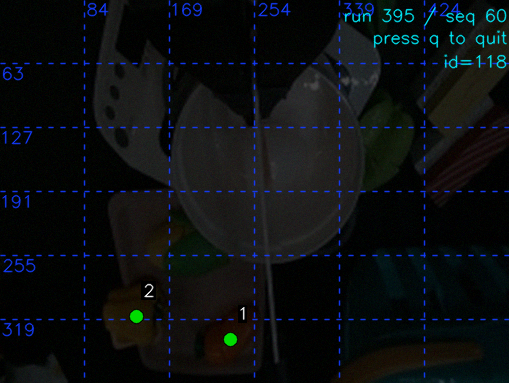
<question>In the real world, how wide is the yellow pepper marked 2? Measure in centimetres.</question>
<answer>about 5.7cm</answer>
